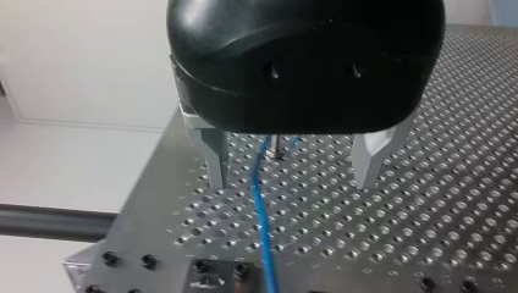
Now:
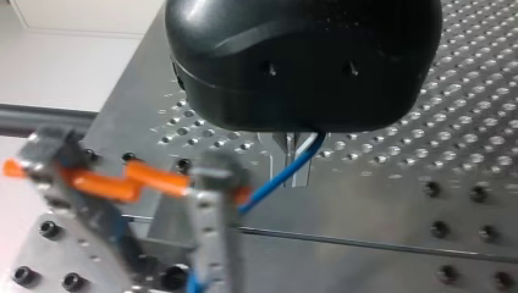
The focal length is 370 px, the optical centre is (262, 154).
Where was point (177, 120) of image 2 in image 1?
[191, 221]
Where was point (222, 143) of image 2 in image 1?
[234, 243]
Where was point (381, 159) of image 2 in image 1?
[379, 256]
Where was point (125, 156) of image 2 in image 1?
[144, 258]
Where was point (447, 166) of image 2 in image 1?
[437, 262]
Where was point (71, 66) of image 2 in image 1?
[62, 156]
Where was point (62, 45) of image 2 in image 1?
[55, 137]
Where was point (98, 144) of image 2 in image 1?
[118, 246]
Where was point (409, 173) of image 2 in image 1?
[405, 270]
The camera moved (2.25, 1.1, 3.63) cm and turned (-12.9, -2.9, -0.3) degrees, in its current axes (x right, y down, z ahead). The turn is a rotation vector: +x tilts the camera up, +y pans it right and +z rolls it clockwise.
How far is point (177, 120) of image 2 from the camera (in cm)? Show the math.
Same point in image 1: (191, 221)
Lens distortion: small
Without the rotation = (191, 221) rotated by (12.9, 2.9, 0.3) degrees = (211, 136)
Shift in x = 211 - 177 = 34 px
Pixels from centre = 211 - 262 = -51 px
Depth = (focal length * move right - pixels from centre * move ahead) / shift = (370 * 2.25 - (-51) * 3.63) / 34 = (832.5 - (-185.13)) / 34 = 1017.63 / 34 = 29.9 cm
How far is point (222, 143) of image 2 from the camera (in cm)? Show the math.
Same point in image 1: (234, 243)
Lens distortion: small
Without the rotation = (234, 243) rotated by (12.9, 2.9, 0.3) degrees = (253, 158)
Shift in x = 253 - 222 = 31 px
Pixels from centre = 253 - 262 = -9 px
Depth = (focal length * move right - pixels from centre * move ahead) / shift = (370 * 2.25 - (-9) * 3.63) / 31 = (832.5 - (-32.67)) / 31 = 865.17 / 31 = 27.9 cm
